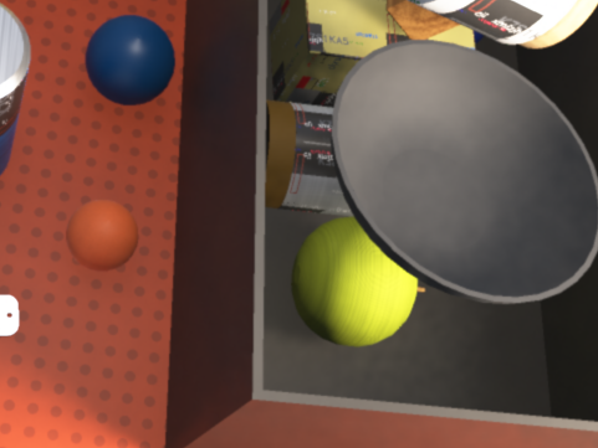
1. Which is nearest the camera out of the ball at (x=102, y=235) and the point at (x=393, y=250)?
The point at (x=393, y=250)
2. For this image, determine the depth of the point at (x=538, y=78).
753 mm
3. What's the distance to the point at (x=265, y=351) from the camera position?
628 mm
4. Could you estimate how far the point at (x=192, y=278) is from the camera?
578 mm
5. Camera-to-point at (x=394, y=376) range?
652 mm
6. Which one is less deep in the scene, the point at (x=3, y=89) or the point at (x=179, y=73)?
The point at (x=3, y=89)
